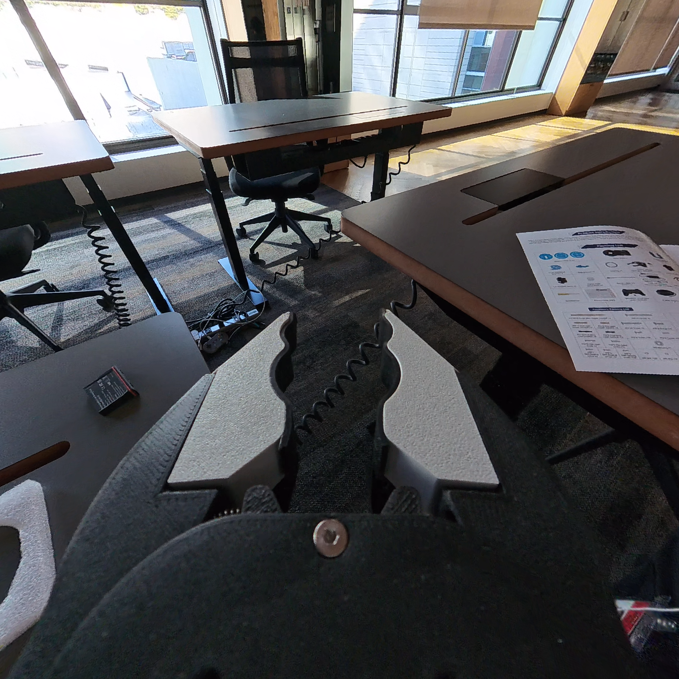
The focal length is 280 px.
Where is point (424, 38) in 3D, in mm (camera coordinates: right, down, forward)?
(1024, -3606, 3415)

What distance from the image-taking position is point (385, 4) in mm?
3018

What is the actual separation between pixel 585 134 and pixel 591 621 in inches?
244.67

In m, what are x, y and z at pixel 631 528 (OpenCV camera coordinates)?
(0.879, 0.570, 0.857)

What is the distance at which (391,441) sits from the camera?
0.071 m

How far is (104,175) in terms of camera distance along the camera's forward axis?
2.271 meters

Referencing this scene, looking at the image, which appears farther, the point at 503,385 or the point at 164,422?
the point at 503,385

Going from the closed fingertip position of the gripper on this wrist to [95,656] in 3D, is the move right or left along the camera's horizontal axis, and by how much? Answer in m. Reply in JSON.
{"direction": "left", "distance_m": 0.032}

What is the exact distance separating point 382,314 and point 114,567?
11.0 centimetres

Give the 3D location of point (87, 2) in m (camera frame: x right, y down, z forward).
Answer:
(-1.736, -2.324, 1.963)

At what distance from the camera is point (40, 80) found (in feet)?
6.627

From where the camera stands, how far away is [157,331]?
41.9 centimetres

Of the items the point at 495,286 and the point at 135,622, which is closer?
the point at 135,622

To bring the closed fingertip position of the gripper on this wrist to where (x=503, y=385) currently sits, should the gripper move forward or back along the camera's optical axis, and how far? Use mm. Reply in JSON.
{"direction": "forward", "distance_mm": 315}

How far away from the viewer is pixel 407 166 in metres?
3.142

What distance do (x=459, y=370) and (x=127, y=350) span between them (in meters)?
1.182

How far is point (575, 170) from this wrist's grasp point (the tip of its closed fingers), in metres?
0.867

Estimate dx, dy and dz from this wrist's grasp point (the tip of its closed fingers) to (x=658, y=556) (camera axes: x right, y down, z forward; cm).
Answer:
(40.5, 28.9, 20.8)

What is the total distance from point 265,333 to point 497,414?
3.33 inches

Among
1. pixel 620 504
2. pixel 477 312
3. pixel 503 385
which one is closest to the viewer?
pixel 477 312

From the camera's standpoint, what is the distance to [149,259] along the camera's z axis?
186.7 cm

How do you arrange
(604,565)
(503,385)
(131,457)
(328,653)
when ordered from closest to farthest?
(328,653), (131,457), (503,385), (604,565)

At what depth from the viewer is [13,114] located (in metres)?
2.039

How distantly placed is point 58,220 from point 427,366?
3.264 m

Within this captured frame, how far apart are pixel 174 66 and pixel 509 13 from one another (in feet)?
13.736

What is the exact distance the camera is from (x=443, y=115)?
1352 mm

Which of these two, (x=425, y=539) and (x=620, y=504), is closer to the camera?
(x=425, y=539)
